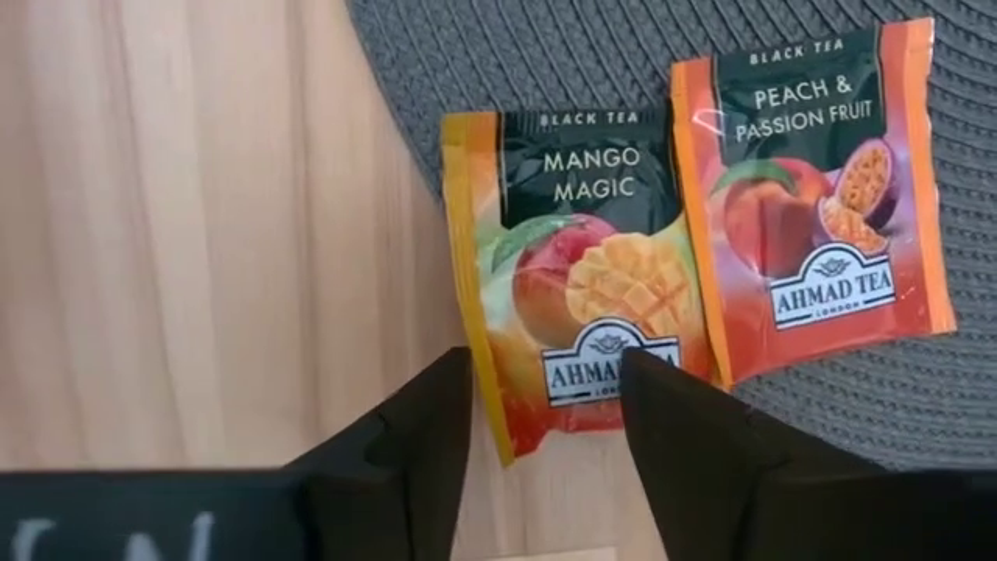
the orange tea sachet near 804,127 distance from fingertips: 3.3 inches
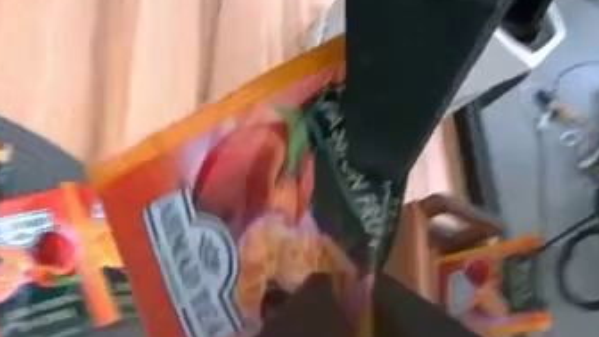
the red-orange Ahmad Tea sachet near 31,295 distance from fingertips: 8.4 inches
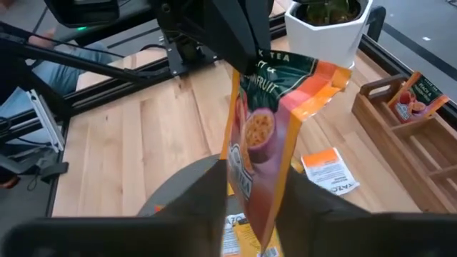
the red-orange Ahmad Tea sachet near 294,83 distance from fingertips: 1.9 inches
